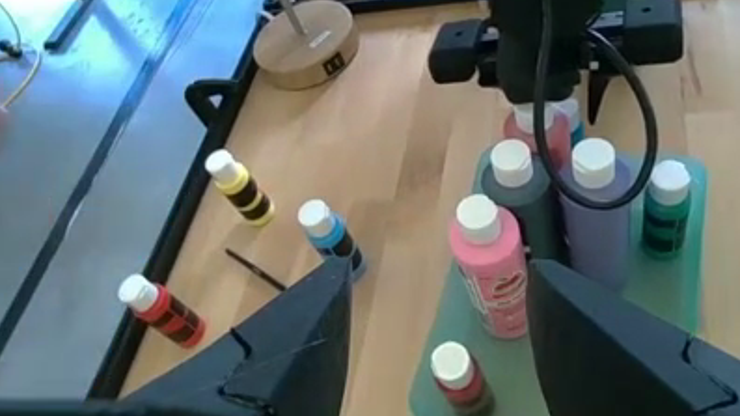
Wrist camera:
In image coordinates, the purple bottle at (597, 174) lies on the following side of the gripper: right.
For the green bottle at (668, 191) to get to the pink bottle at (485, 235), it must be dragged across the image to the left.
